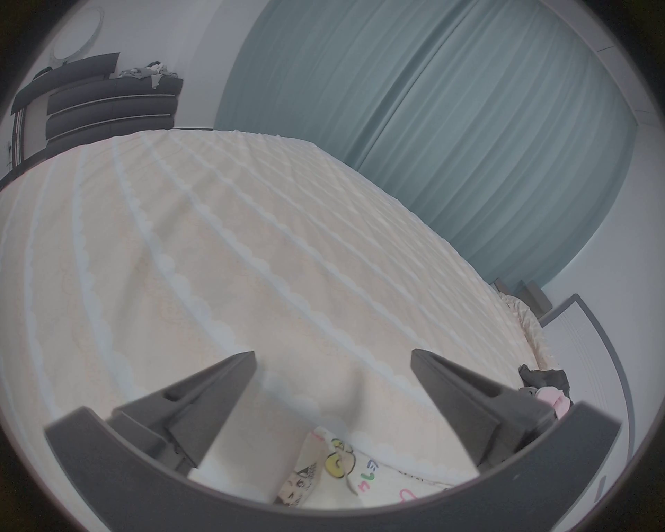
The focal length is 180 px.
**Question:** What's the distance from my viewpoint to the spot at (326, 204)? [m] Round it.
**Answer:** 0.37 meters

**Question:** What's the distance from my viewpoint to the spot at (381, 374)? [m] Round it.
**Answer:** 0.16 meters

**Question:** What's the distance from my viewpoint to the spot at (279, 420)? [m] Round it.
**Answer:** 0.10 meters

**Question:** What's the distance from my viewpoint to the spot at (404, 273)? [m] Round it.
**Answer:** 0.34 meters

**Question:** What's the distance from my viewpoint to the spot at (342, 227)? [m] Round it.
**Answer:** 0.34 meters

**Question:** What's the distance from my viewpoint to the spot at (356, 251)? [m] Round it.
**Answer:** 0.30 meters

